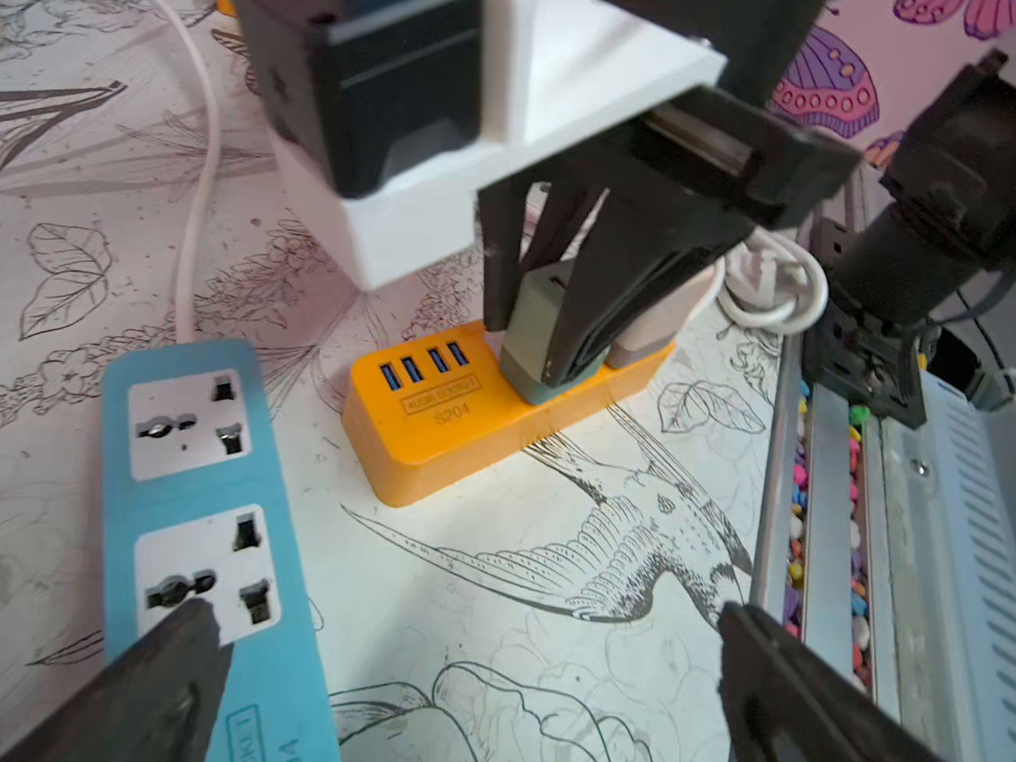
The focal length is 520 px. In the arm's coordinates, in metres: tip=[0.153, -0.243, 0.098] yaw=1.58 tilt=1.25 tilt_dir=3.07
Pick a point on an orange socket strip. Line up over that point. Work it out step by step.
Orange socket strip: pixel (439, 436)
Where the gripper would land: (401, 727)
Gap right in the picture ~ 0.001 m
Gap up in the picture ~ 0.077 m
Picture right, in the arm's axes = (cos(yaw), sin(yaw)) = (cos(1.58), sin(1.58)) = (-0.009, 1.000)
Picture up, in the arm's axes = (-sin(yaw), cos(yaw)) = (-1.000, -0.009)
Move = gap right * picture right + gap up * picture up = 0.001 * (-0.009, 1.000) + 0.077 * (-1.000, -0.009) = (-0.077, 0.000) m
Target = tip + move = (0.153, -0.243) + (-0.077, 0.000) = (0.076, -0.243) m
Length of the move = sqrt((-0.077)**2 + 0.000**2) = 0.077 m
Lined up before moving (within 0.02 m)? 0.077 >= 0.02, so no
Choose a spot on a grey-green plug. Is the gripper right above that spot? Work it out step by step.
Grey-green plug: pixel (531, 354)
Where the gripper would land: (401, 727)
Gap right in the picture ~ 0.028 m
Gap up in the picture ~ 0.097 m
Picture right, in the arm's axes = (cos(yaw), sin(yaw)) = (cos(1.58), sin(1.58)) = (-0.009, 1.000)
Picture up, in the arm's axes = (-sin(yaw), cos(yaw)) = (-1.000, -0.009)
Move = gap right * picture right + gap up * picture up = 0.028 * (-0.009, 1.000) + 0.097 * (-1.000, -0.009) = (-0.097, 0.027) m
Target = tip + move = (0.153, -0.243) + (-0.097, 0.027) = (0.056, -0.216) m
Length of the move = sqrt((-0.097)**2 + 0.027**2) = 0.101 m
Lined up (within 0.02 m)? 0.101 >= 0.02, so no
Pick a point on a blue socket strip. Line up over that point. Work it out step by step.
Blue socket strip: pixel (197, 492)
Where the gripper would land: (401, 727)
Gap right in the picture ~ -0.071 m
Gap up in the picture ~ 0.047 m
Picture right, in the arm's axes = (cos(yaw), sin(yaw)) = (cos(1.58), sin(1.58)) = (-0.009, 1.000)
Picture up, in the arm's axes = (-sin(yaw), cos(yaw)) = (-1.000, -0.009)
Move = gap right * picture right + gap up * picture up = -0.071 * (-0.009, 1.000) + 0.047 * (-1.000, -0.009) = (-0.046, -0.071) m
Target = tip + move = (0.153, -0.243) + (-0.046, -0.071) = (0.107, -0.314) m
Length of the move = sqrt((-0.046)**2 + (-0.071)**2) = 0.085 m
Lined up before moving (within 0.02 m)? 0.085 >= 0.02, so no
